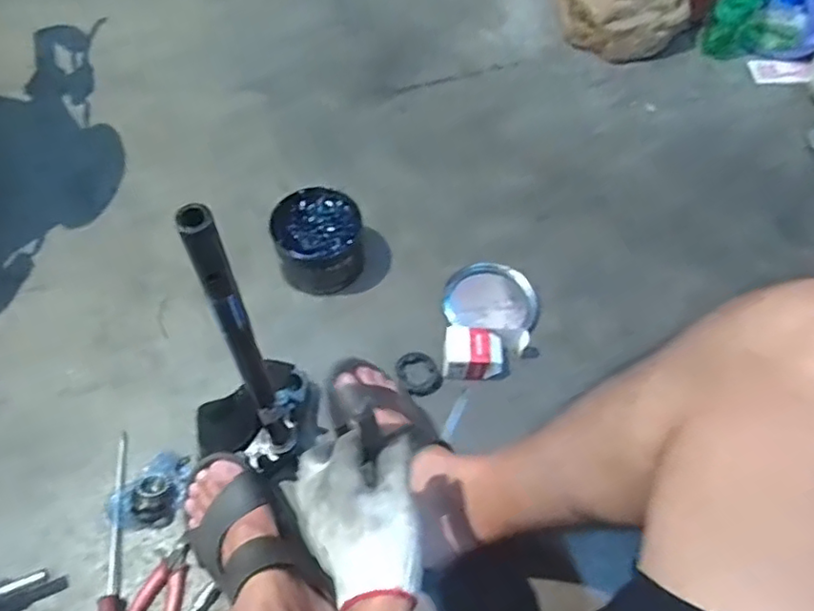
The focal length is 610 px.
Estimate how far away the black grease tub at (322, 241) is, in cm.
86.1
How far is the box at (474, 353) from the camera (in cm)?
77.5
